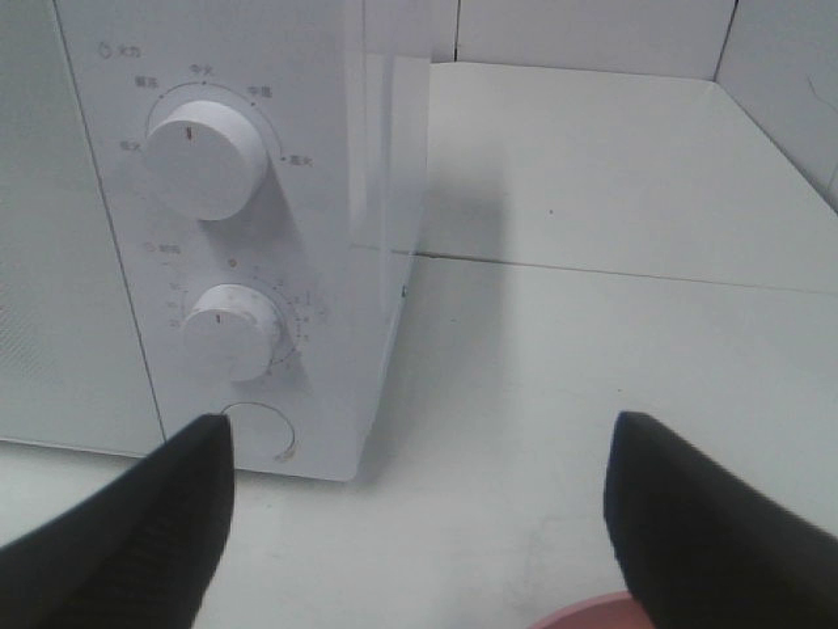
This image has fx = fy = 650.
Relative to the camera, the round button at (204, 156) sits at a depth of 21.4cm.
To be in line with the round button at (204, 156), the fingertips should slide 6.8cm to the left.
